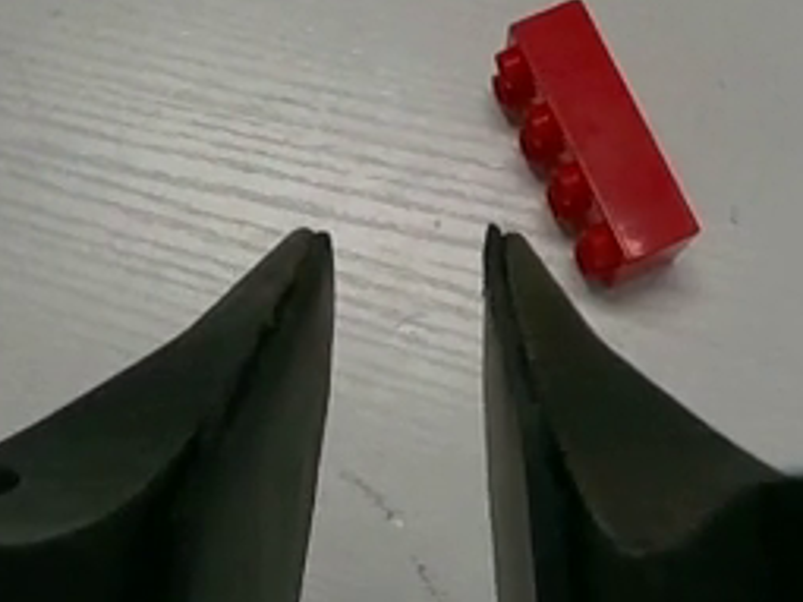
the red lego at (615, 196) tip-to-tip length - 2.6 inches
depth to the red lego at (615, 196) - 11.1 inches
